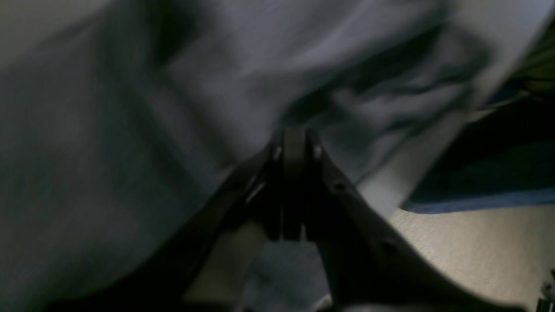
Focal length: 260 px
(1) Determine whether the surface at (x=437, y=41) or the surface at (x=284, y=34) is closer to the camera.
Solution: The surface at (x=284, y=34)
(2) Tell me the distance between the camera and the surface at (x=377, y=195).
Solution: Around 194 mm
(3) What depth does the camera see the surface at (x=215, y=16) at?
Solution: Around 157 mm
